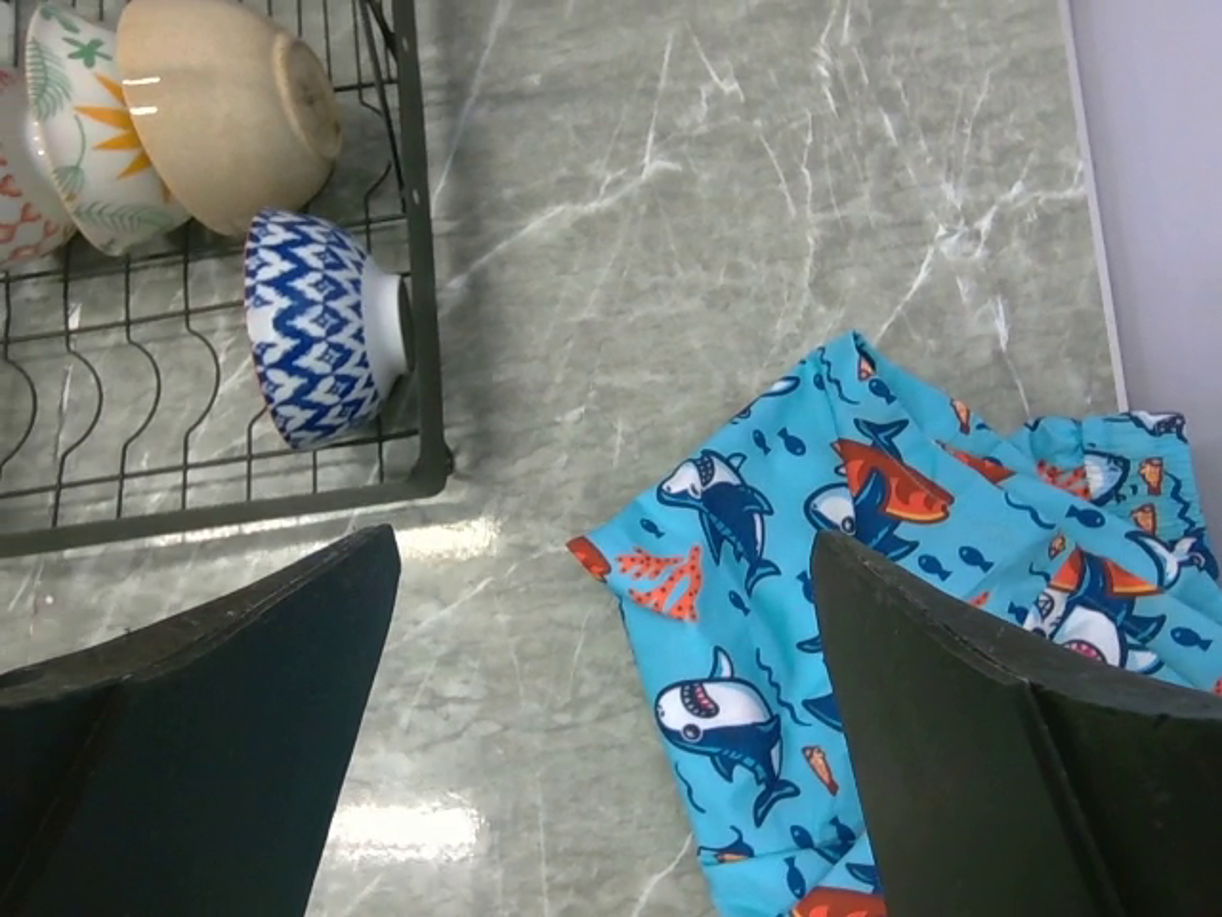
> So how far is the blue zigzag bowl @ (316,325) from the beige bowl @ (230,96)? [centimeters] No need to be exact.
13
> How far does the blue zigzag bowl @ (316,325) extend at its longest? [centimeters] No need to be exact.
10
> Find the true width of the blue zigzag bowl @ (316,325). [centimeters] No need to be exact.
7
